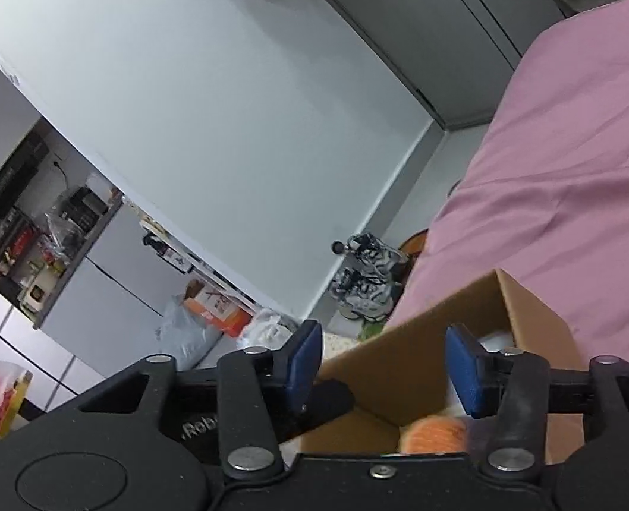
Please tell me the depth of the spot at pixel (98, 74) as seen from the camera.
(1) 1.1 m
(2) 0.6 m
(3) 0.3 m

1

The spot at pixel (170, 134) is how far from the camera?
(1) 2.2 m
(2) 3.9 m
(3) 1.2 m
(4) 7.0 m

3

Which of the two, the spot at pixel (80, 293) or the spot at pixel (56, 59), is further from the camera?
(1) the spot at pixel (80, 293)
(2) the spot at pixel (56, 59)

1

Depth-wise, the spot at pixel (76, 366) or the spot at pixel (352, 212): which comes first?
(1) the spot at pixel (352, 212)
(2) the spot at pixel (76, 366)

1

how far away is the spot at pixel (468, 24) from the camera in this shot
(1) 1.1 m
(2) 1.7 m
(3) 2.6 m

1

